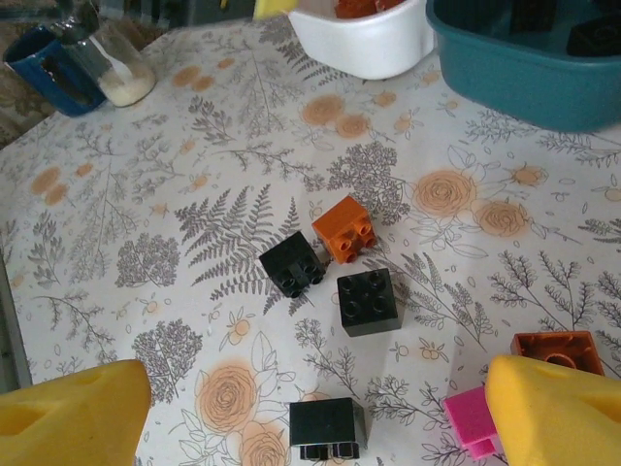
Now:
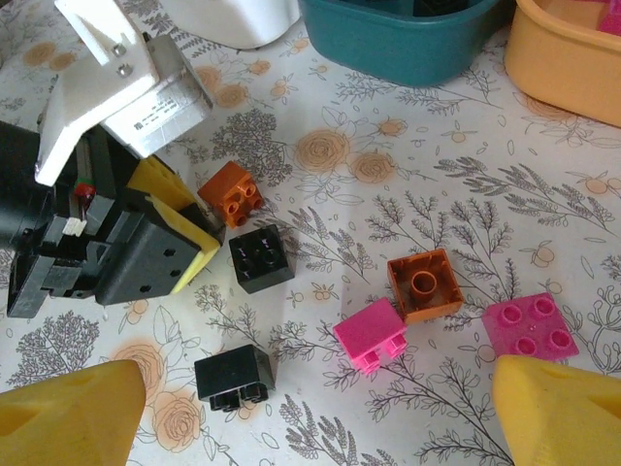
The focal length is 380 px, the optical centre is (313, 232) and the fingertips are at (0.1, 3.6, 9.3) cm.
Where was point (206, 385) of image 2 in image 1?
[299, 432]
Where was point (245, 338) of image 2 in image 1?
[340, 384]
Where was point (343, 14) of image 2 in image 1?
[484, 49]
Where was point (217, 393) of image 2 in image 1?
[309, 444]
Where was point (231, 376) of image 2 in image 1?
[325, 429]
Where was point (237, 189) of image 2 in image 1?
[352, 226]
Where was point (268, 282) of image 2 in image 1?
[372, 329]
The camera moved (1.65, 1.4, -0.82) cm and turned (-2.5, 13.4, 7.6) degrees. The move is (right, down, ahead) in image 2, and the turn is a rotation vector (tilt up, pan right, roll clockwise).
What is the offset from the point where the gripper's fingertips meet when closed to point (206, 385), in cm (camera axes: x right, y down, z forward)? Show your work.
In image 1: (299, 432)
Lens distortion: small
Without the rotation = (299, 432) rotated by (2.5, -13.4, -7.6) degrees = (235, 423)
Shift in y = 423 - 385 = 38 px
Pixels from centre = 423 - 232 = 191 px
Depth = (focal length × move down - pixels from centre × move ahead) / shift = (380 × 1.4 - 191 × (-0.82)) / 38 = (532 - (-156.62)) / 38 = 688.62 / 38 = 18.1 cm
Right of the camera = (x - centre x) × depth / focal length = (206 - 313) × 18.1 / 380 = -5.1 cm
Down from the camera = (y - centre y) × depth / focal length = (385 - 232) × 18.1 / 380 = 7.3 cm
Offset = (right, down, depth) - fingertips = (-5.1, 7.3, 18.1) - (0.1, 3.6, 9.3) = (-5.2, 3.7, 8.8) cm
If I closed now, would that point be between the fingertips? no
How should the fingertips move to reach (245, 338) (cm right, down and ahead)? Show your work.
In image 1: (340, 384)
Lens distortion: small
Without the rotation = (340, 384) rotated by (2.5, -13.4, -7.6) degrees = (270, 367)
Shift in y = 367 - 338 = 29 px
Pixels from centre = 367 - 232 = 135 px
Depth = (focal length × move down - pixels from centre × move ahead) / shift = (380 × 1.4 - 135 × (-0.82)) / 29 = (532 - (-110.7)) / 29 = 642.7 / 29 = 22.2 cm
Right of the camera = (x - centre x) × depth / focal length = (245 - 313) × 22.2 / 380 = -4.0 cm
Down from the camera = (y - centre y) × depth / focal length = (338 - 232) × 22.2 / 380 = 6.2 cm
Offset = (right, down, depth) - fingertips = (-4.0, 6.2, 22.2) - (0.1, 3.6, 9.3) = (-4.1, 2.6, 12.9) cm
If I closed now, would that point be between the fingertips? no
